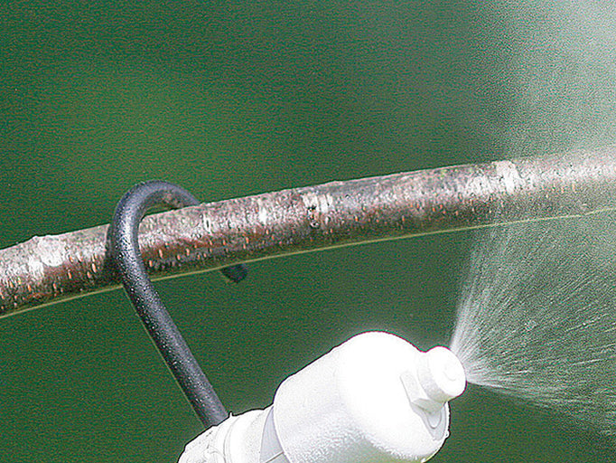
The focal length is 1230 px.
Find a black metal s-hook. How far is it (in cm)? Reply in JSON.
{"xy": [184, 380], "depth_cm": 35.3}
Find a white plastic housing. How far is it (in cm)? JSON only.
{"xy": [319, 443], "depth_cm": 29.8}
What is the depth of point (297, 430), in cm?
30.1
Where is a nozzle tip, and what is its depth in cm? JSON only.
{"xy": [442, 374], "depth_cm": 29.0}
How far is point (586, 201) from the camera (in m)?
0.441
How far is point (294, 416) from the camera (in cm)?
30.2
